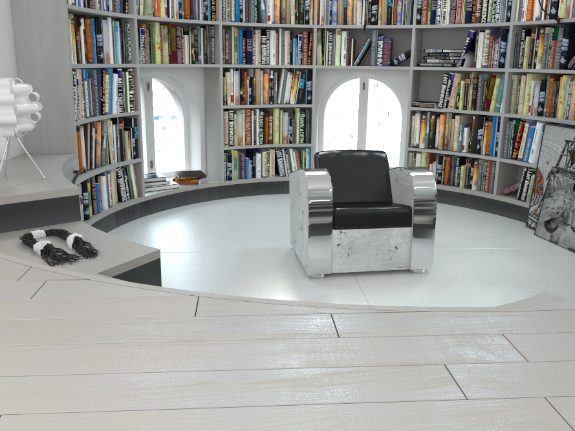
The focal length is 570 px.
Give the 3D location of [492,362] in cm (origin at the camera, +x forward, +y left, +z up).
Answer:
(125, -44, -32)

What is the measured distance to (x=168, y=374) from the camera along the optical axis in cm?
118

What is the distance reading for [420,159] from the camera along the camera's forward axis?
5605 mm

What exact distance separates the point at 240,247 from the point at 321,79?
2.51 m

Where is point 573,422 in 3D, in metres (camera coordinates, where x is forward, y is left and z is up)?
(1.04, -0.51, -0.37)

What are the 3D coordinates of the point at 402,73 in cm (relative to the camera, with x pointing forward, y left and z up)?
(577, -117, 144)

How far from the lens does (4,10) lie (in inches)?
139

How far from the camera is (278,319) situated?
144 centimetres

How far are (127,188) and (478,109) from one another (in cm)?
316

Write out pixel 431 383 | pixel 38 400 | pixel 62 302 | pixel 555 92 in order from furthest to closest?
pixel 555 92
pixel 62 302
pixel 431 383
pixel 38 400

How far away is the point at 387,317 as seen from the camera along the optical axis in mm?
1455

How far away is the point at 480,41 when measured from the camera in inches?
198

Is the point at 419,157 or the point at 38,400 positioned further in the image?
the point at 419,157

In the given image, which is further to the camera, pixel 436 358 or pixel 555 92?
pixel 555 92

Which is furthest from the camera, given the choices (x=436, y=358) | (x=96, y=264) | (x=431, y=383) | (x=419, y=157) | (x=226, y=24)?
(x=419, y=157)

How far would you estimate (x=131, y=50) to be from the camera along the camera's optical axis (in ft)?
15.0

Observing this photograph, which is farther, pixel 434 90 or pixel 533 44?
pixel 434 90

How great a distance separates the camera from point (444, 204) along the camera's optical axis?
5.49 m

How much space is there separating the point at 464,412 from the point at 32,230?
2.28 m

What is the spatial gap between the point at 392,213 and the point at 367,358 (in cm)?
238

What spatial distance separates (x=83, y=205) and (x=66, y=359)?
10.1 feet

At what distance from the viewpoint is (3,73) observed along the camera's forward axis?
11.5ft

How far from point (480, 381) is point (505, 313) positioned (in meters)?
0.37
